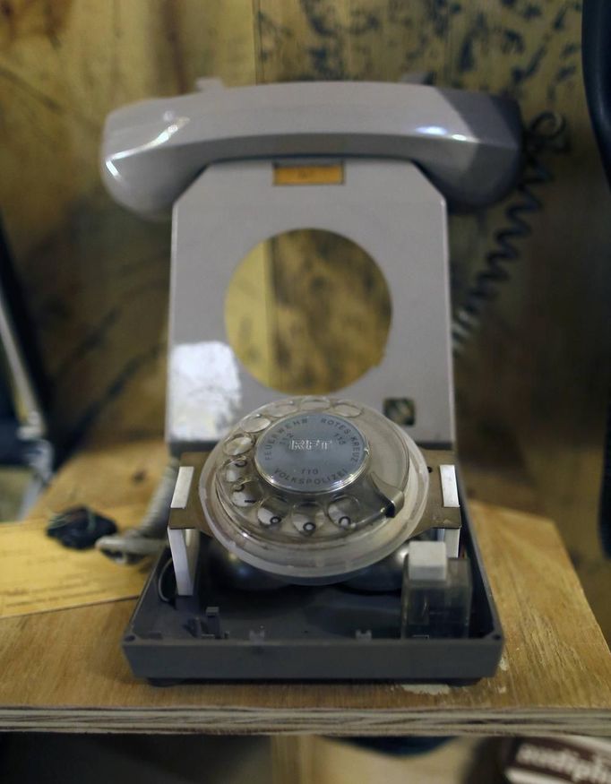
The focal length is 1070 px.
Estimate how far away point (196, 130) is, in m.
0.541
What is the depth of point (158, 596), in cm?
46.8
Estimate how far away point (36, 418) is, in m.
0.665
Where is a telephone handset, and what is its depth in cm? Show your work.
Position in the image: (314, 126)
Opposite edges: (106, 141), (518, 130)
Size in pixels = sqrt((518 - 106)**2 + (141 - 130)**2) = 412 px
Real size ~ 21.0 cm
Depth = focal length * real size / size in pixels = 1070 * 21.0 / 412 = 54.5 cm
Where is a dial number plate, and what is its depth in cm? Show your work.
Position in the image: (311, 453)
Opposite edges: (254, 457), (367, 449)
Size in pixels = sqrt((367 - 254)**2 + (457 - 449)**2) = 113 px
Real size ~ 4.9 cm
Depth = focal length * real size / size in pixels = 1070 * 4.9 / 113 = 46.4 cm
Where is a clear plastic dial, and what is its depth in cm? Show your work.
Position in the image: (314, 489)
Opposite edges: (201, 495), (426, 482)
Size in pixels = sqrt((426 - 201)**2 + (495 - 482)**2) = 225 px
Real size ~ 9.7 cm
Depth = focal length * real size / size in pixels = 1070 * 9.7 / 225 = 46.1 cm
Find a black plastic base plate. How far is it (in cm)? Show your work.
Position in the image: (303, 634)
Opposite edges: (125, 632), (502, 637)
Size in pixels = sqrt((502 - 125)**2 + (637 - 632)**2) = 377 px
Real size ~ 15.6 cm
Depth = focal length * real size / size in pixels = 1070 * 15.6 / 377 = 44.3 cm
